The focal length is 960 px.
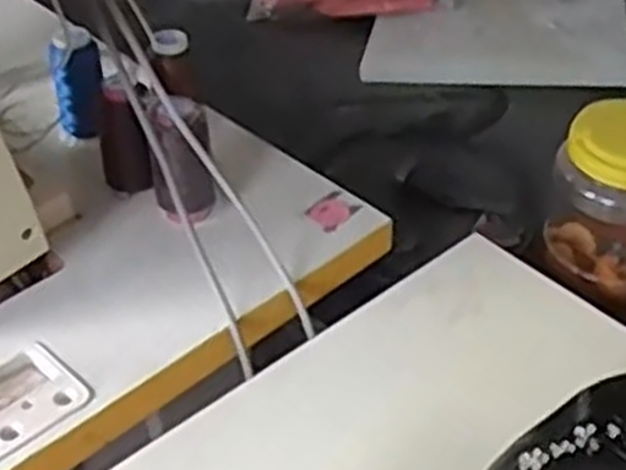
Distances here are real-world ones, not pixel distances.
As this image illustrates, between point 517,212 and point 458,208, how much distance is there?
6.2 cm

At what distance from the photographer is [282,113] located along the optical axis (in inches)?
43.71

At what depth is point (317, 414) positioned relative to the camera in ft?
2.447

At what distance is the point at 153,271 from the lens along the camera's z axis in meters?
0.829

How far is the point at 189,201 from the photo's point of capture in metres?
0.864

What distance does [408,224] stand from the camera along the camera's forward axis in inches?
37.53

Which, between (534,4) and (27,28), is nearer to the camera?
(27,28)

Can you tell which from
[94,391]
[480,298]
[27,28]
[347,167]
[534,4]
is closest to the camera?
[94,391]

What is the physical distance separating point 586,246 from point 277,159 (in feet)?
1.041

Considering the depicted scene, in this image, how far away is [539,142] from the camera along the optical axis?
1070mm

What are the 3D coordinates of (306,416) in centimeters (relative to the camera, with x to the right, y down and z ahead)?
(-0.4, 13.9, 74.3)

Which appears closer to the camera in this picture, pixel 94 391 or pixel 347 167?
pixel 94 391

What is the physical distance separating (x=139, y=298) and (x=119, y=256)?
57 mm

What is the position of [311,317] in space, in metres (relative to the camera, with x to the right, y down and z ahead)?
(0.000, 0.072, 0.841)

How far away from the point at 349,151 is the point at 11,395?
457 millimetres

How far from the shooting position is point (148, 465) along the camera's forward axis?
0.706 meters

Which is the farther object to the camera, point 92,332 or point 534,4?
point 534,4

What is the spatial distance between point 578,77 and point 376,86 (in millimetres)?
252

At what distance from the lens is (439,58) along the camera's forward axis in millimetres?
1198

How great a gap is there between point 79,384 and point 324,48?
638 mm

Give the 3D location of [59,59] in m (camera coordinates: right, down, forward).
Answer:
(-0.230, -0.161, 0.903)

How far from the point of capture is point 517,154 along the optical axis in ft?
3.482

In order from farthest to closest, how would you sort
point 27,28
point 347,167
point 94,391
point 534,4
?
point 534,4, point 27,28, point 347,167, point 94,391
